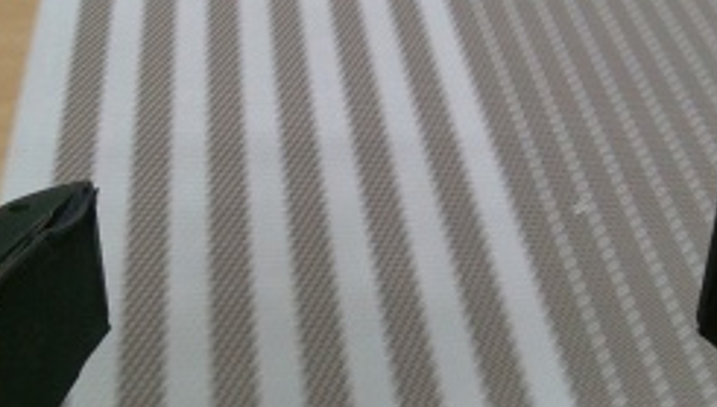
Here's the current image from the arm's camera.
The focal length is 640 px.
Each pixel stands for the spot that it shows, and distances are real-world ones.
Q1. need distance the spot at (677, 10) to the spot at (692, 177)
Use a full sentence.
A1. The spot at (692, 177) lies at a distance from the spot at (677, 10) of about 0.085m.

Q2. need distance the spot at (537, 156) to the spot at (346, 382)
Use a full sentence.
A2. The spot at (346, 382) lies at a distance from the spot at (537, 156) of about 0.096m.

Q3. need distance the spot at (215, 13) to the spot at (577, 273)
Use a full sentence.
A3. The spot at (577, 273) lies at a distance from the spot at (215, 13) of about 0.152m.

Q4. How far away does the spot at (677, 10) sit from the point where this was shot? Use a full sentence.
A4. In camera coordinates, the spot at (677, 10) has a depth of 0.253m.

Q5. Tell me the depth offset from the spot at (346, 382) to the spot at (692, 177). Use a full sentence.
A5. Along the optical axis, the spot at (692, 177) is offset behind the spot at (346, 382) by 0.045m.

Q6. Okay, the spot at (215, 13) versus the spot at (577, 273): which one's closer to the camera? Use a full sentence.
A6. Between the spot at (215, 13) and the spot at (577, 273), the one more in the foreground is the spot at (577, 273).

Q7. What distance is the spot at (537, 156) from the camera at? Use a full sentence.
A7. Looking through the camera, the spot at (537, 156) is about 0.207m away.

